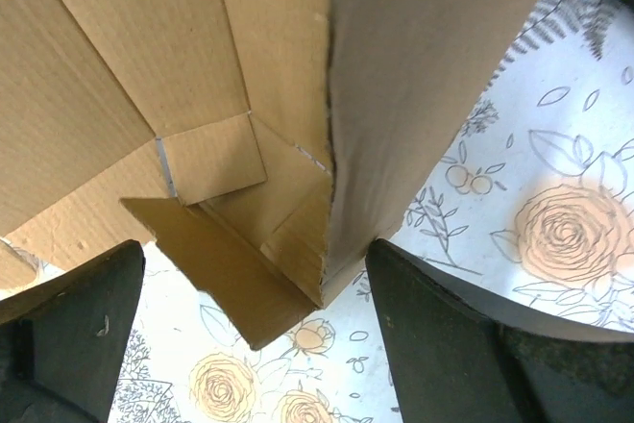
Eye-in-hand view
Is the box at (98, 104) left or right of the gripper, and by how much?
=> 0.059 meters left, approximately.
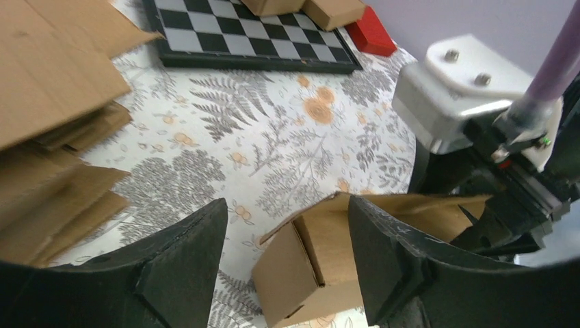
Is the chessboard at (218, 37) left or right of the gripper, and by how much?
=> 0.090 meters left, approximately.
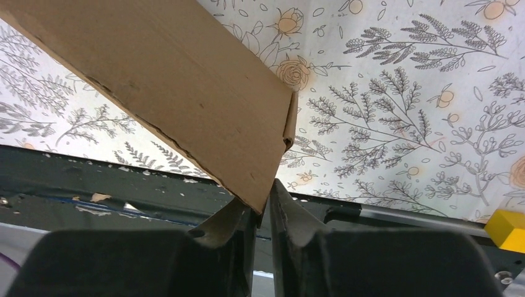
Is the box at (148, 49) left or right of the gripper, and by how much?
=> 0.048 meters left, approximately.
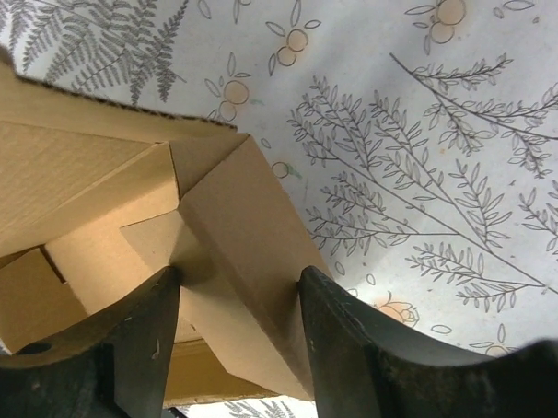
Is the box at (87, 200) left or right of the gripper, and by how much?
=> 0.059 meters left, approximately.
